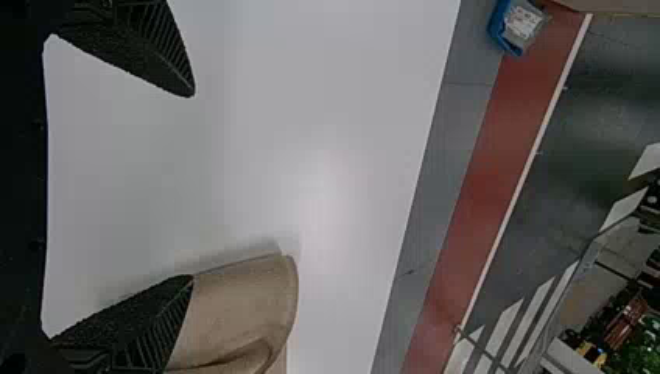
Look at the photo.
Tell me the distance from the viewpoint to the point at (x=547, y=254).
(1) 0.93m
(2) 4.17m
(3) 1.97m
2

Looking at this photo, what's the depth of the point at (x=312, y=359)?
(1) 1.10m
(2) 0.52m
2

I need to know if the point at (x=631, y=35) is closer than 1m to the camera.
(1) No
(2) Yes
1

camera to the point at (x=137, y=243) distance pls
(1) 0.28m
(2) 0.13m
1

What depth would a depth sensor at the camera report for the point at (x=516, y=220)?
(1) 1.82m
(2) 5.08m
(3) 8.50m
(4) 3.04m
4

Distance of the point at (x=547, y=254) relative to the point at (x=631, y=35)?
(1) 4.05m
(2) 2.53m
2

